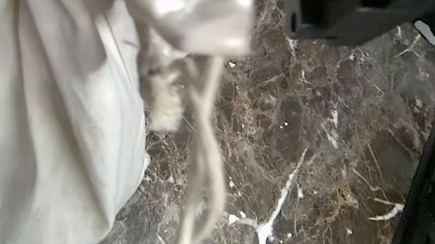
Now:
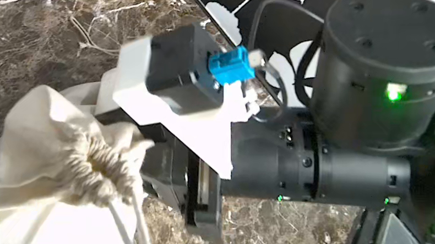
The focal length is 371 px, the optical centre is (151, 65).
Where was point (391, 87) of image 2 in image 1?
moved
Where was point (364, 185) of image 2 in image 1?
moved
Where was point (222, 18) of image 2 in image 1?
out of view
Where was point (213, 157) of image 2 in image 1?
moved
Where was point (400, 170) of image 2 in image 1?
out of view
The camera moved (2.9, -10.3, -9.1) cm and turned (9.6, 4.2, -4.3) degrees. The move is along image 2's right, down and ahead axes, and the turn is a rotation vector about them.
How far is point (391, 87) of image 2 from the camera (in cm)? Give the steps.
Same point in image 1: it moved, so can't triangulate
Depth by eye ≈ 15.7 cm
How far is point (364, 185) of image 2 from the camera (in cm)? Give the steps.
Same point in image 1: it moved, so can't triangulate
Depth by eye ≈ 20.9 cm
